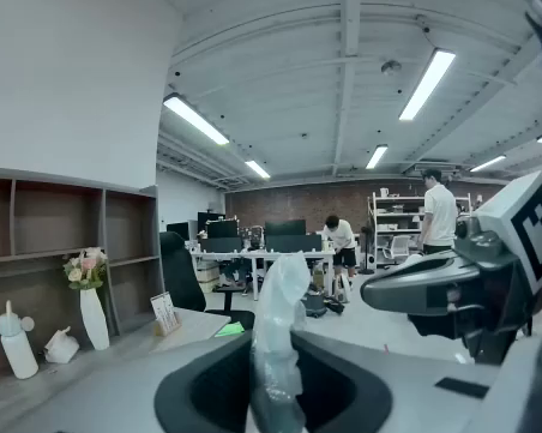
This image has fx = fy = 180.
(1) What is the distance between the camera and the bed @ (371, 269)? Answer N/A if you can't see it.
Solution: N/A
